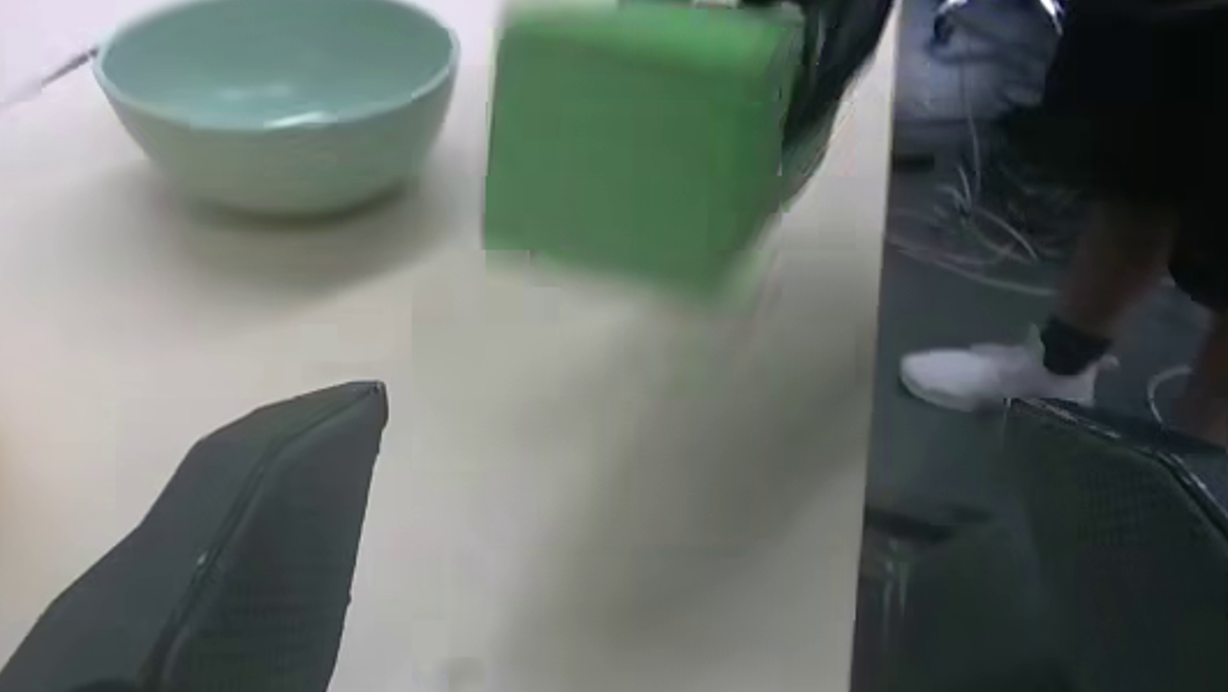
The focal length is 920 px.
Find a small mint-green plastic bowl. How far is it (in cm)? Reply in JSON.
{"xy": [313, 93], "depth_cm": 39.8}
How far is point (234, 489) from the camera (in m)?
0.070
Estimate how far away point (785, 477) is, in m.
0.290
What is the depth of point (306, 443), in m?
0.078
